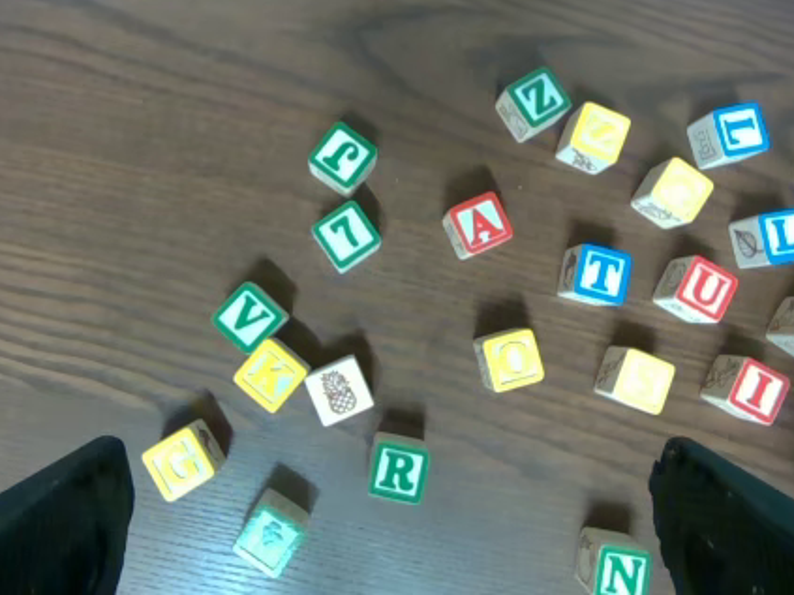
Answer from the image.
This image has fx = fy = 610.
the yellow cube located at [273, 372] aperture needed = 1.2 inches.
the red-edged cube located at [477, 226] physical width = 1.4 inches.
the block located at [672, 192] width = 1.4 inches.
